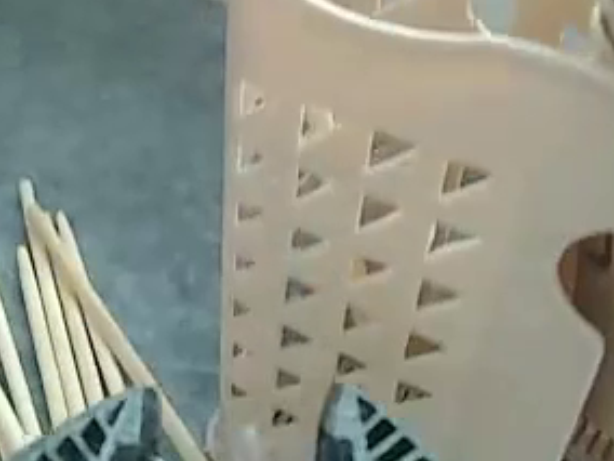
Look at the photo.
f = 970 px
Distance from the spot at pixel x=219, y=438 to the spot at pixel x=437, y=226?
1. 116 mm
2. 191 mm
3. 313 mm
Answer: 1
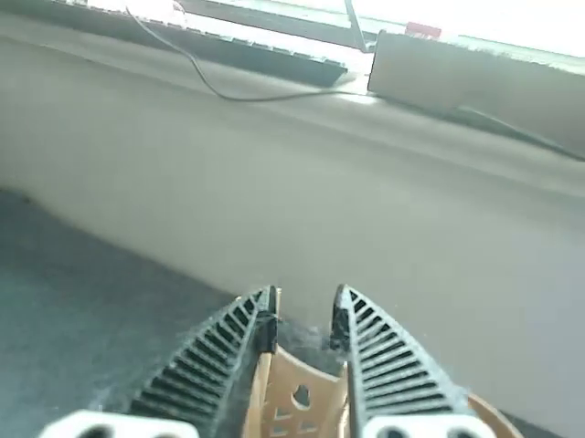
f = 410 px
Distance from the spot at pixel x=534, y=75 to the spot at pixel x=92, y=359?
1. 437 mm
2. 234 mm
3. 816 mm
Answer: 1
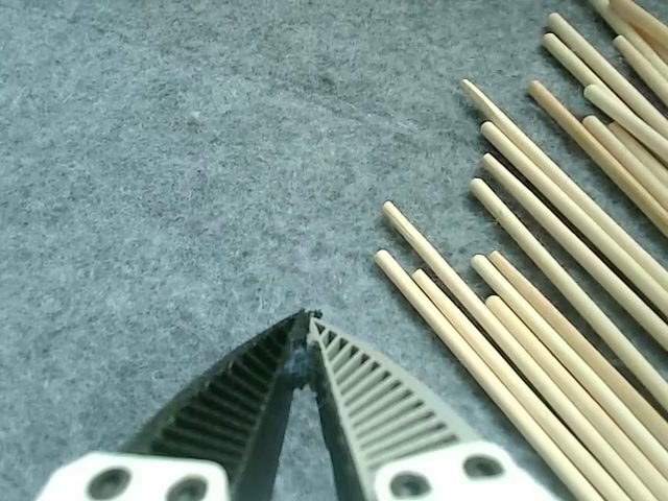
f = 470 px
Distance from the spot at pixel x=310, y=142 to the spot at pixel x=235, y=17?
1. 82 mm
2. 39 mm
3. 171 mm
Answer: 1
